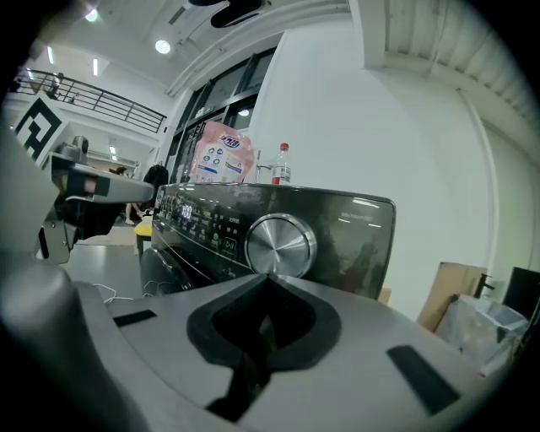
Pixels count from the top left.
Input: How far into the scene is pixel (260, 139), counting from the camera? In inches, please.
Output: ~42.4 in
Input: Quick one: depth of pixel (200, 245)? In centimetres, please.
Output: ~17.0 cm
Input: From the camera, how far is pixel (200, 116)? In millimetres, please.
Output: ~2097 mm
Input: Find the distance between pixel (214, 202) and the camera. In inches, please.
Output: ~6.6 in
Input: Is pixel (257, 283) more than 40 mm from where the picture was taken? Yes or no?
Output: Yes
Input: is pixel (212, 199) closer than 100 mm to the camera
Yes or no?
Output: No
